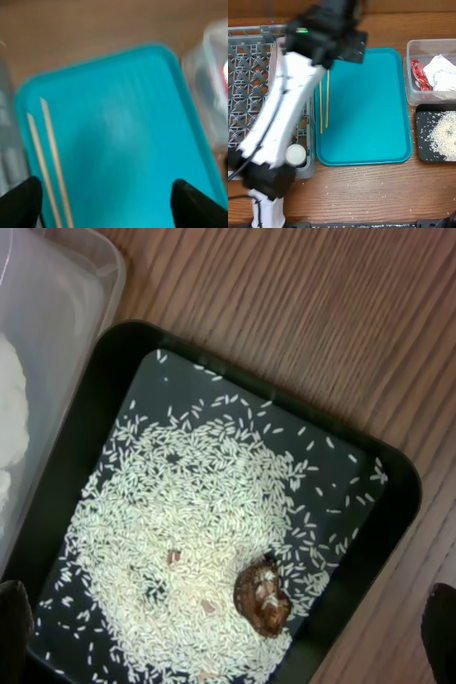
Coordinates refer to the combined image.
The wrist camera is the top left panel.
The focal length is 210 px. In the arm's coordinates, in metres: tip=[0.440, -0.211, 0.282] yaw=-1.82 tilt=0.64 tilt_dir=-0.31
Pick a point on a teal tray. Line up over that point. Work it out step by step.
Teal tray: pixel (126, 126)
Spot straight below the gripper: (98, 161)
Gap right in the picture ≈ 0.051 m
Gap up in the picture ≈ 0.064 m
Picture right, in the arm's axes = (cos(yaw), sin(yaw)) = (cos(-1.82), sin(-1.82)) = (-0.247, -0.969)
Picture up, in the arm's axes = (-sin(yaw), cos(yaw)) = (0.969, -0.247)
Move = gap right * picture right + gap up * picture up = 0.051 * (-0.247, -0.969) + 0.064 * (0.969, -0.247) = (0.049, -0.065) m
Goal = tip + move = (0.440, -0.211) + (0.049, -0.065) = (0.489, -0.276) m
Length of the move = sqrt(0.049^2 + (-0.065)^2) = 0.081 m
Lined up before the move (within 0.02 m)? 0.081 >= 0.02, so no
